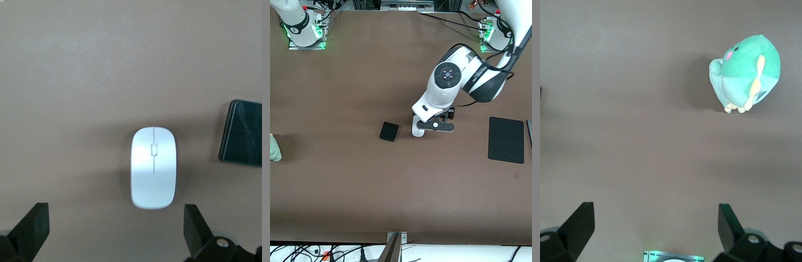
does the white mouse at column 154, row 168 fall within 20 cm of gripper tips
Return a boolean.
True
